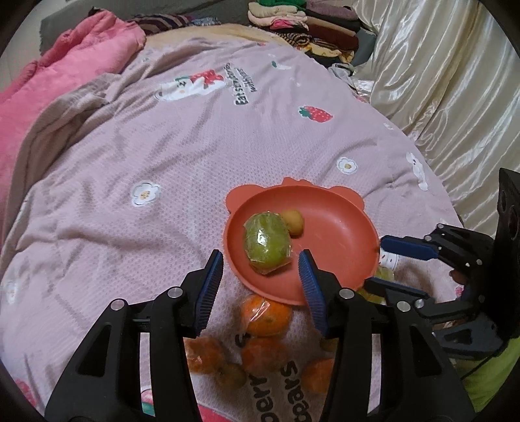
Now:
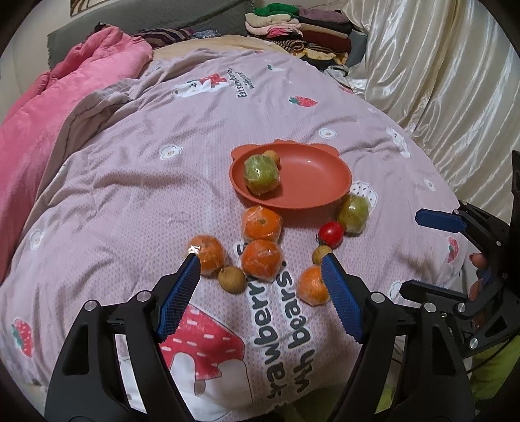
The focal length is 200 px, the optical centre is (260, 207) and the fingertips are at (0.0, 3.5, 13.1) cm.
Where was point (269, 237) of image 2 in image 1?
[276, 334]
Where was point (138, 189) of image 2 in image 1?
[107, 248]
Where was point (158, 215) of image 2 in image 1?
[134, 291]
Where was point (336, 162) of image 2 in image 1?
[361, 218]
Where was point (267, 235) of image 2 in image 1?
[273, 334]
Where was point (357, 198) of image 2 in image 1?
[383, 272]
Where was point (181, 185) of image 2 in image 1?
[160, 251]
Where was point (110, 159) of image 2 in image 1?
[72, 199]
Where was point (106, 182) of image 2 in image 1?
[69, 234]
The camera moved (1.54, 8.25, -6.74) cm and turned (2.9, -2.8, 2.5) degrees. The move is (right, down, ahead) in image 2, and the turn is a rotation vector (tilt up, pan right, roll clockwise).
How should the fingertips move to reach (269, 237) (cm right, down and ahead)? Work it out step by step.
Same point in image 1: (276, 334)
Lens distortion: too large to triangulate
Estimated depth ≈ 20.3 cm
Right of the camera = (x − centre x) × depth / focal length = (269 − 260) × 20.3 / 200 = 0.9 cm
Down from the camera = (y − centre y) × depth / focal length = (237 − 207) × 20.3 / 200 = 3.0 cm
Offset = (right, down, depth) − fingertips = (0.9, 3.0, 20.3) − (0.0, 3.5, 13.1) = (0.9, -0.5, 7.2) cm
Between the fingers? no
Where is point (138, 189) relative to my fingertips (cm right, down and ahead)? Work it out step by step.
Same point in image 1: (107, 248)
Lens distortion: too large to triangulate
Estimated depth ≈ 23.1 cm
Right of the camera ≈ -16.2 cm
Down from the camera ≈ -2.5 cm
Offset = (right, down, depth) − fingertips = (-16.2, -2.5, 23.1) − (0.0, 3.5, 13.1) = (-16.2, -6.0, 10.0) cm
Between the fingers? no
